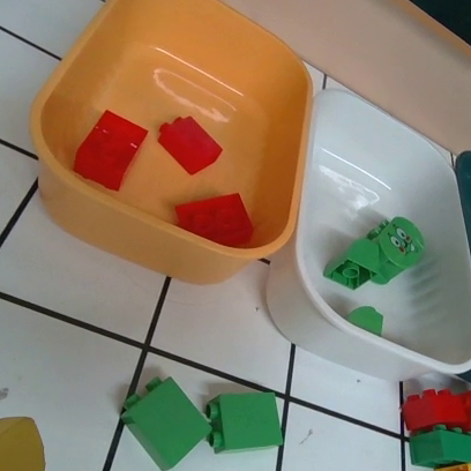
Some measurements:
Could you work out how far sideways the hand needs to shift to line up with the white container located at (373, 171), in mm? 110 millimetres to the right, roughly.
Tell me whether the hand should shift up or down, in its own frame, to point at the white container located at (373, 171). Go down.
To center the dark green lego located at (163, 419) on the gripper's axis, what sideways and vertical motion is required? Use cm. Go 5.4 centimetres to the left and 10.6 centimetres down.
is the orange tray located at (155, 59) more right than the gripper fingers Nope.
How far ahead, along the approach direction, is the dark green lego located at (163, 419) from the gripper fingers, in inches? 4.5 inches forward.
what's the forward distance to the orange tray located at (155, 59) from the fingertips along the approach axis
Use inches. Approximately 14.4 inches.
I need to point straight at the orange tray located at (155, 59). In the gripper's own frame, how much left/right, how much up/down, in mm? The in-plane displacement from the gripper axis to the orange tray located at (155, 59) amounts to 94 millimetres to the left and 65 millimetres up.
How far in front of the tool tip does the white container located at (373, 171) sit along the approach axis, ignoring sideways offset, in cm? Roughly 38.9 centimetres.
